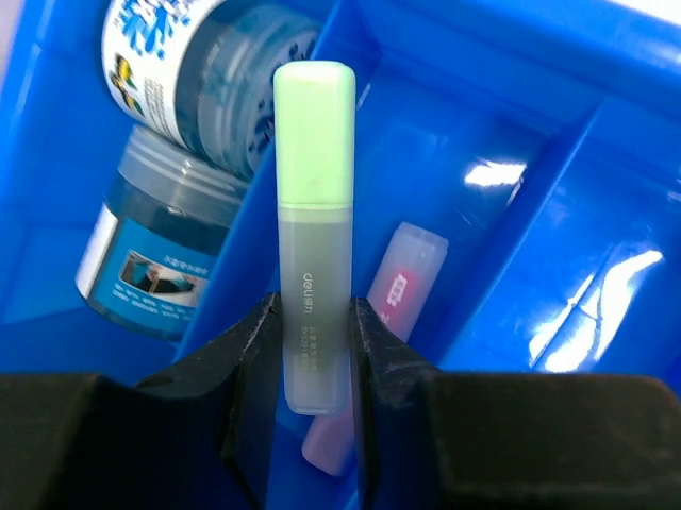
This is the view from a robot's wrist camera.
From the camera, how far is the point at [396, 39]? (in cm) Depth: 14.5 cm.
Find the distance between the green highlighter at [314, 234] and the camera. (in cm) Roughly 12.5 cm.
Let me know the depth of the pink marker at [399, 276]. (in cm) Looks like 16.3 cm.
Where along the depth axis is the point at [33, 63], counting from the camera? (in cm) That's 14.1 cm.
